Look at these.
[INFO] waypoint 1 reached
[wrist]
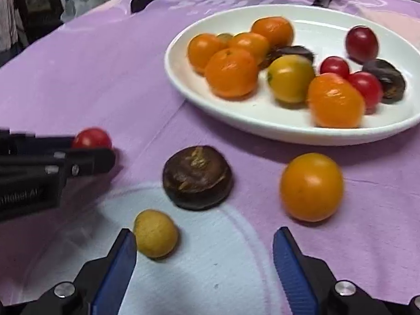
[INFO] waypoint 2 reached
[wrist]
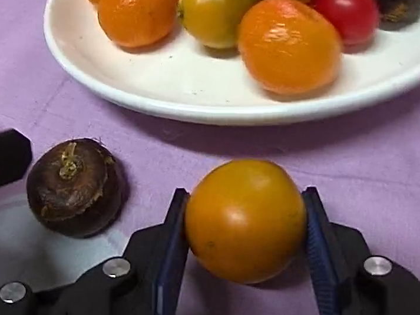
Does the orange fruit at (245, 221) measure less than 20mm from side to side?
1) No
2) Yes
1)
